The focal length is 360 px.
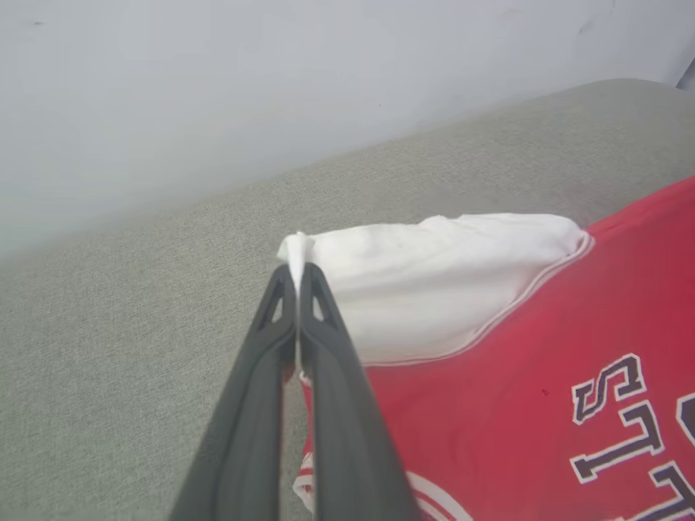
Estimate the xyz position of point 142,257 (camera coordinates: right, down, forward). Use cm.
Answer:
(-19.5, -0.2, 31.9)

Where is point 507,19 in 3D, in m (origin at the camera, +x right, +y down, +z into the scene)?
(0.257, -0.389, 0.571)

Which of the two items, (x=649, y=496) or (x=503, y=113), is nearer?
(x=649, y=496)

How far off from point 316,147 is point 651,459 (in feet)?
1.706

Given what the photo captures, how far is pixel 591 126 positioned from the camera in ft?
1.499

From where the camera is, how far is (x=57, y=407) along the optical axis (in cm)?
22.3

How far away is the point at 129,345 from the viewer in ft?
0.835

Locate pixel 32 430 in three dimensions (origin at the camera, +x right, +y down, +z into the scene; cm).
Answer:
(-21.0, 11.5, 21.2)

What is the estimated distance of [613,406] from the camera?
23.2cm

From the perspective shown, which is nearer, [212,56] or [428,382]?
[428,382]

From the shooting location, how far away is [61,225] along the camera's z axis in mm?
453

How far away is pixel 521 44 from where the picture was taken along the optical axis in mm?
625

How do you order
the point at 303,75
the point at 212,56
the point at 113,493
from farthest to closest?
the point at 303,75
the point at 212,56
the point at 113,493

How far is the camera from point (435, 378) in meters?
0.239

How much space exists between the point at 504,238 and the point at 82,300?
32.6 centimetres

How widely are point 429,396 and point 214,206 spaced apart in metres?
0.288

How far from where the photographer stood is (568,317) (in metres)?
0.274

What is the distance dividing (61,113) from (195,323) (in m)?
0.320

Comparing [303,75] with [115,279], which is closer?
[115,279]

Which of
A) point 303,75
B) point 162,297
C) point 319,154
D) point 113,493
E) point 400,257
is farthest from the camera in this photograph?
point 319,154

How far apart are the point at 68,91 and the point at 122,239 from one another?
18.8 cm

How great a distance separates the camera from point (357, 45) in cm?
48.3

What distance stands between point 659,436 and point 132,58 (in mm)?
560
